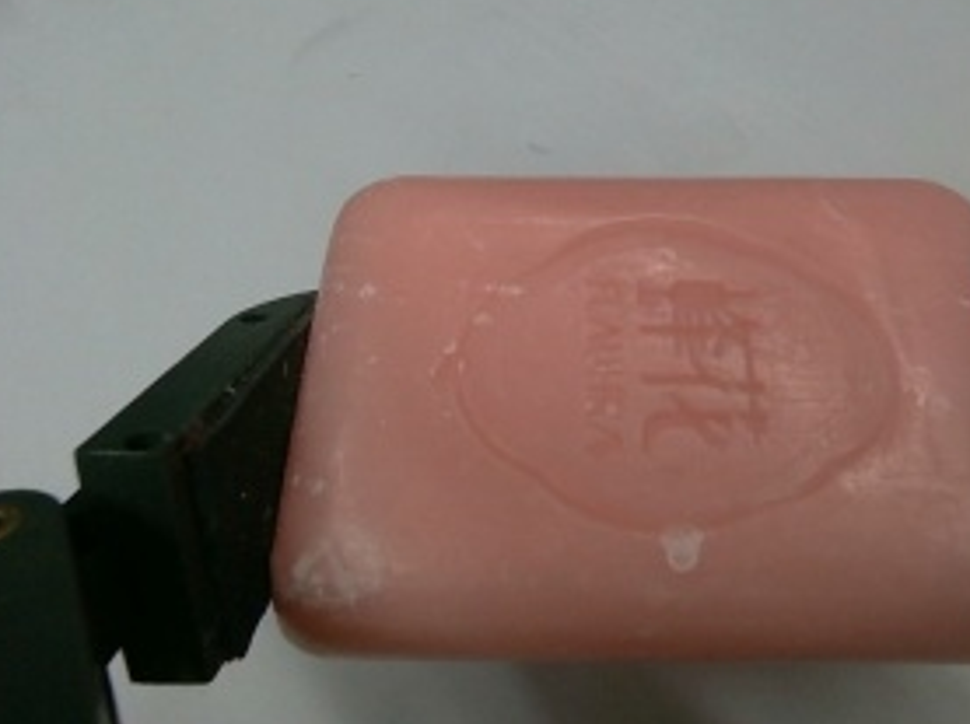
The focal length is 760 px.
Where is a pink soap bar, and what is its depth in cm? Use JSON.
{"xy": [670, 442], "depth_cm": 7.2}
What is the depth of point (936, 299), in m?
0.080
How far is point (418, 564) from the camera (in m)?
0.068
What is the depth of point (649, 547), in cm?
6.8
